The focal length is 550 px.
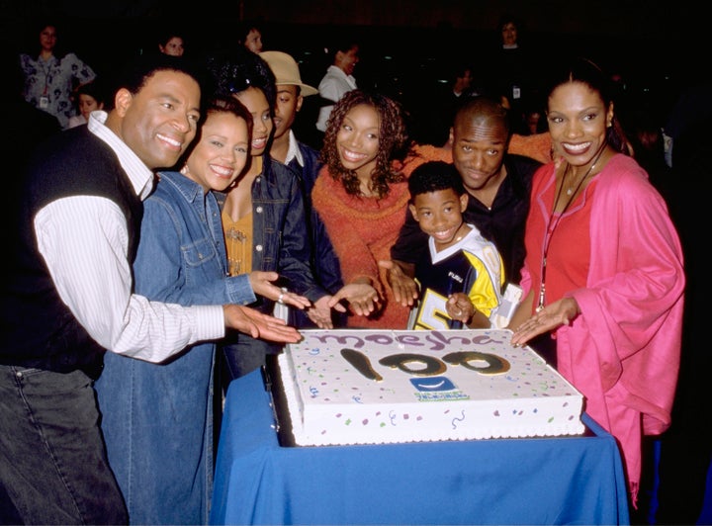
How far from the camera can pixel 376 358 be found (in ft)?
5.67

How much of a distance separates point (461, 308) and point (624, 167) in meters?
0.80

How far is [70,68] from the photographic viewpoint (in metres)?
6.63

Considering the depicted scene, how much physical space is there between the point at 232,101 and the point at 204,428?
1.29m

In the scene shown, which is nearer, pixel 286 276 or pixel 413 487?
pixel 413 487

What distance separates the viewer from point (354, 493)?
1.47m

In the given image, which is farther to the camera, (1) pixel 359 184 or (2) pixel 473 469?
(1) pixel 359 184

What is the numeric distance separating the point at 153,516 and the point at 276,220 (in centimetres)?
129

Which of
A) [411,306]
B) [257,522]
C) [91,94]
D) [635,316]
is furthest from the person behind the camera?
[91,94]

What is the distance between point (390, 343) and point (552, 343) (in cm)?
85

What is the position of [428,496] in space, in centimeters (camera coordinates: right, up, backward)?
(20, -64, -151)

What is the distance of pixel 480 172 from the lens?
2578 mm

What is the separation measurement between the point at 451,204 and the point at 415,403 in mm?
1261

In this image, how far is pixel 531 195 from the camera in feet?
7.82

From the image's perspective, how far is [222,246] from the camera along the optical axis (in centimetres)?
218

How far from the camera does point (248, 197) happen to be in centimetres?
253

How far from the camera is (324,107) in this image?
229 inches

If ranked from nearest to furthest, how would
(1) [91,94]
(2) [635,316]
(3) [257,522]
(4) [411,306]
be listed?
(3) [257,522]
(2) [635,316]
(4) [411,306]
(1) [91,94]

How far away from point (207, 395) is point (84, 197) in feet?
3.02

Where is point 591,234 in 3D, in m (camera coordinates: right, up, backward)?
(0.83, 0.10, -1.94)

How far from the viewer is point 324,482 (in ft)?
4.75

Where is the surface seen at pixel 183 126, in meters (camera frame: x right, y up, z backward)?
(-0.58, 0.46, -1.84)

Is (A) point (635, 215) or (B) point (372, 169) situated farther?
(B) point (372, 169)
